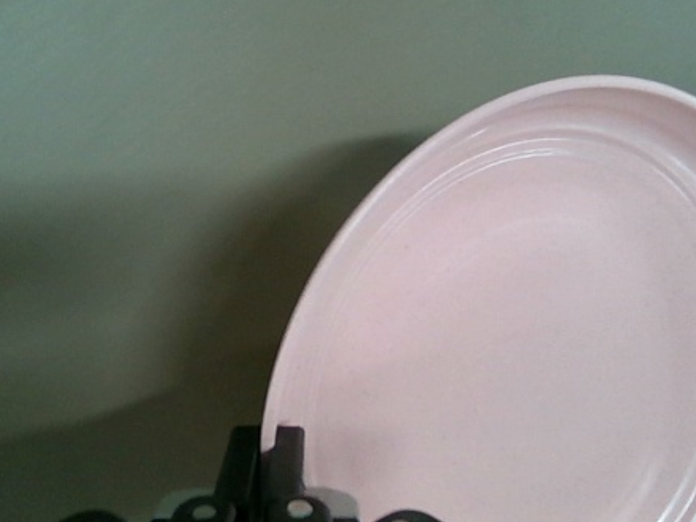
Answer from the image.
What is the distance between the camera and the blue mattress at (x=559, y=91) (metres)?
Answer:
not in view
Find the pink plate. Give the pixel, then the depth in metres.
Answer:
(x=555, y=333), 0.18 m
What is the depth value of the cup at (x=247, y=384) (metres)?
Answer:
cup not found
